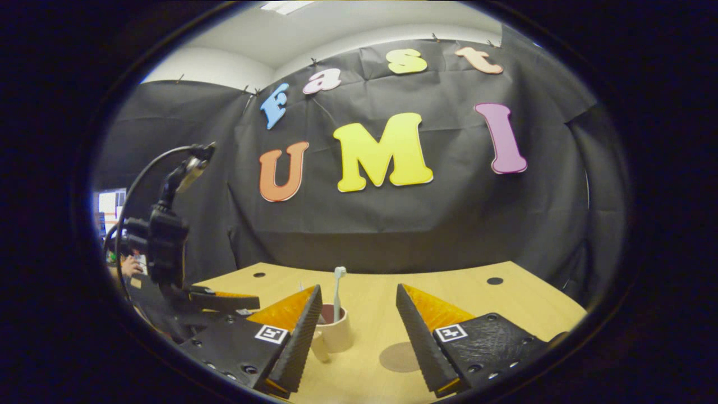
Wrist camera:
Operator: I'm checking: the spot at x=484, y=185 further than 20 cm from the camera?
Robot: yep
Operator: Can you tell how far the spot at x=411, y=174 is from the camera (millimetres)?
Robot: roughly 592 mm
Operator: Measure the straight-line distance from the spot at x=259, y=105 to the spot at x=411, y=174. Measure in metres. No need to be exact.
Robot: roughly 1.20 m
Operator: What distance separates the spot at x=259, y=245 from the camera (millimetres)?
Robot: roughly 831 mm
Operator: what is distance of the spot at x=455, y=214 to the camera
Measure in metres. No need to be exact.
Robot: roughly 0.53 m
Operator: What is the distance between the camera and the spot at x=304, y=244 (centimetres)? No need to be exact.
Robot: roughly 72 cm
